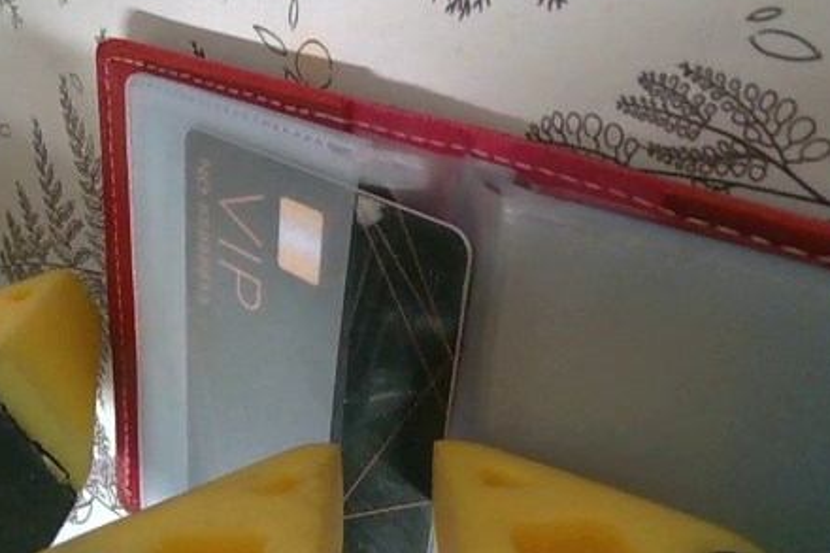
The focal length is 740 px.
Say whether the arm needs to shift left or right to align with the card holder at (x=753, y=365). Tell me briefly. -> To bring the tool in line with the card holder at (x=753, y=365), nudge it right.
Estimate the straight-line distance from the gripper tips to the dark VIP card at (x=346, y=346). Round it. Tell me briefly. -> The dark VIP card at (x=346, y=346) is located 0.02 meters from the end effector's fingertips.
